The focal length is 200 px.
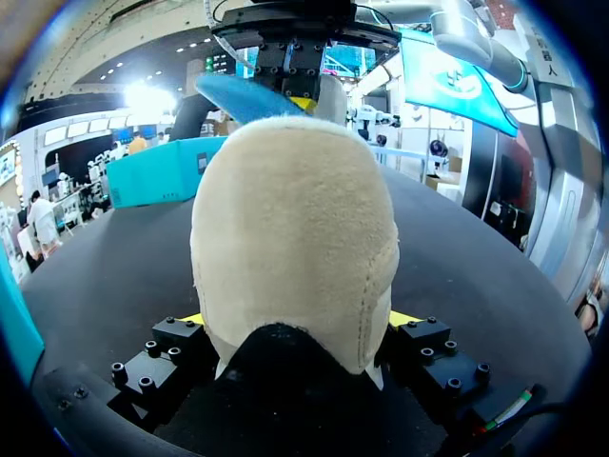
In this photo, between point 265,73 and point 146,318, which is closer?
point 265,73

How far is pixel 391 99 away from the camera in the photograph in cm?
405.9

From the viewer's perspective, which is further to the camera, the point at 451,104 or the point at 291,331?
the point at 451,104

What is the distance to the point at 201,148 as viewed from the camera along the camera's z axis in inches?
17.22

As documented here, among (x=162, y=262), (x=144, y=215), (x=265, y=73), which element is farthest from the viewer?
(x=144, y=215)

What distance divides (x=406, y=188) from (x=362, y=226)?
516mm

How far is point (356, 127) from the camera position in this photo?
2726 mm

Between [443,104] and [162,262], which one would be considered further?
[443,104]

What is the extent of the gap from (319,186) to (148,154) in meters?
0.486

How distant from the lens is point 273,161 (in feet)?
0.169

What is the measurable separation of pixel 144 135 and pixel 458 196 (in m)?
7.555

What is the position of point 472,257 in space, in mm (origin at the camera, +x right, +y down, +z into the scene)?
(221, 31, 191)

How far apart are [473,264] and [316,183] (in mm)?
248

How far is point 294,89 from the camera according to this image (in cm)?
10.1

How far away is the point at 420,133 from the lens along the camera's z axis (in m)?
3.223

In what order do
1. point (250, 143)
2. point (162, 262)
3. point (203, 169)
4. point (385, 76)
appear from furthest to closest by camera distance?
1. point (385, 76)
2. point (203, 169)
3. point (162, 262)
4. point (250, 143)

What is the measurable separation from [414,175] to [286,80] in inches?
167.85

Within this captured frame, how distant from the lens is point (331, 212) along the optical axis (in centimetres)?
5.3

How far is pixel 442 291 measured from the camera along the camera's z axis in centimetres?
14.9

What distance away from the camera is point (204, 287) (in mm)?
59

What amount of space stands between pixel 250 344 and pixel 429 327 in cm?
6.8

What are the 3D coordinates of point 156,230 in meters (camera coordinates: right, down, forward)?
(-0.238, -0.004, 0.267)

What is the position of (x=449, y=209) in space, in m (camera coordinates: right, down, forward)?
(0.316, -0.051, 0.346)
